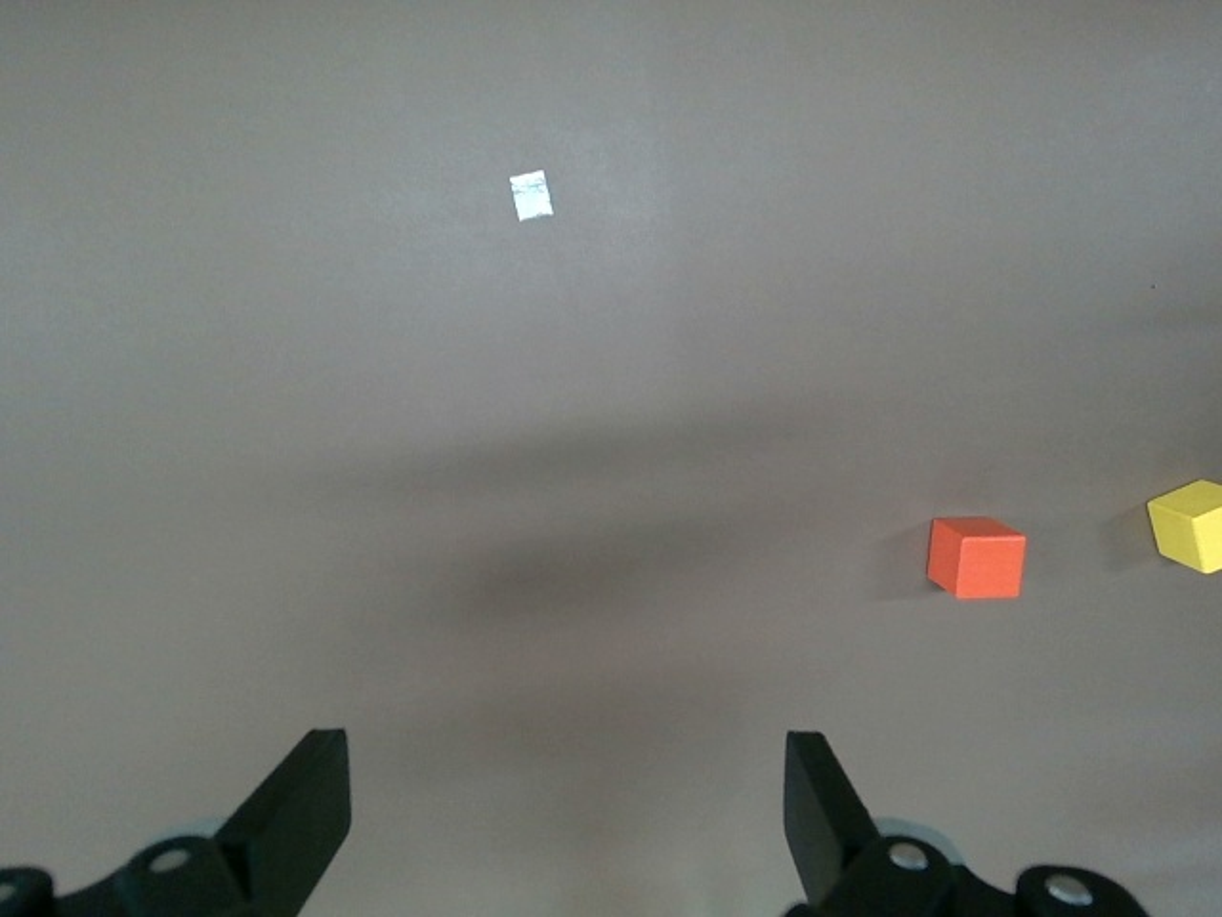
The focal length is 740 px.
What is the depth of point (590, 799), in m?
0.618
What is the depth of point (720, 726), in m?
0.612
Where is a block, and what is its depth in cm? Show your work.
Position in the image: (978, 554)
Opposite edges: (977, 518), (977, 597)
Apparent size = 597 − 518 = 79 px
Actual size ≈ 6.1 cm
Depth = focal length × actual size / apparent size = 740 × 6.1 / 79 = 57.1 cm
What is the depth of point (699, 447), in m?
0.560
